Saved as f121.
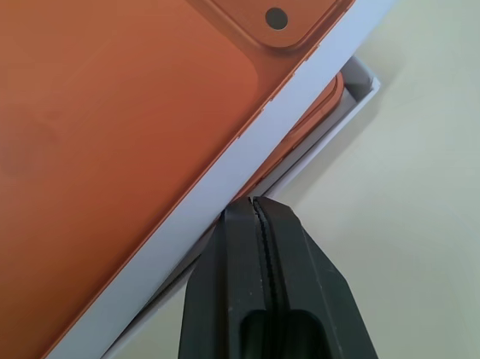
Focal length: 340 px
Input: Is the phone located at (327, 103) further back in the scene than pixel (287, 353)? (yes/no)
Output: Yes.
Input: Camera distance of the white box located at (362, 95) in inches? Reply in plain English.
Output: That's 5 in.
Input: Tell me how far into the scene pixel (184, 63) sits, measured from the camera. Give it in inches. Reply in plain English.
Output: About 4 in from the camera.
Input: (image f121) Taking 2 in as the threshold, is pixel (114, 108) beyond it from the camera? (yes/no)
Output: Yes.
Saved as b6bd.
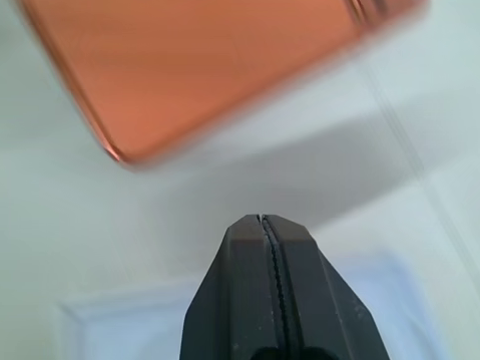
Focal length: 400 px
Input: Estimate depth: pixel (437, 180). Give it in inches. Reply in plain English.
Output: I'd say 12 in.
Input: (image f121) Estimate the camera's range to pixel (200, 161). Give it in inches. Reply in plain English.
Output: It's about 4 in away.
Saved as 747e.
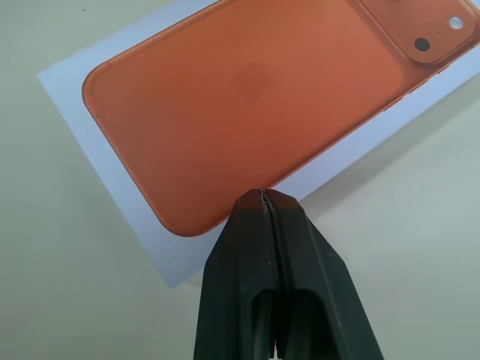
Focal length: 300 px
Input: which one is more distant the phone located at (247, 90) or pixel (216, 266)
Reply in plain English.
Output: The phone located at (247, 90), it's more distant.
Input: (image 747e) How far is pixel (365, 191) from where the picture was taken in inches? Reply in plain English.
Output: Close to 5 in.
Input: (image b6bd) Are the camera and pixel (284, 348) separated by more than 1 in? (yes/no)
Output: Yes.
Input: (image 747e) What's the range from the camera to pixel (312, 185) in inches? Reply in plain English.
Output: Pixel (312, 185) sits about 4 in away.
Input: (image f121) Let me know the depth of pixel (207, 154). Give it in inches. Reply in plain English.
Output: About 4 in from the camera.
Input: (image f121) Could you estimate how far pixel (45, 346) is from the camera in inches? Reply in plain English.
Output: The depth is 3 in.
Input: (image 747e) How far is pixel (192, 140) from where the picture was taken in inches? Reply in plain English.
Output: The camera is 4 in from pixel (192, 140).
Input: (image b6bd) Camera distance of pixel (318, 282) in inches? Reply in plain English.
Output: Roughly 3 in.
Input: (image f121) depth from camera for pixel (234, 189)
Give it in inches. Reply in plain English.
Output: 3 in or so.
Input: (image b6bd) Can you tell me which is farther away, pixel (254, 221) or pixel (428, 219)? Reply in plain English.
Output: It's pixel (428, 219).
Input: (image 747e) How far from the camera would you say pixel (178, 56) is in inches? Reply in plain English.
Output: Roughly 5 in.
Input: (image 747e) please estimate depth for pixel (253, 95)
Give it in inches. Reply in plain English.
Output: That's 4 in.
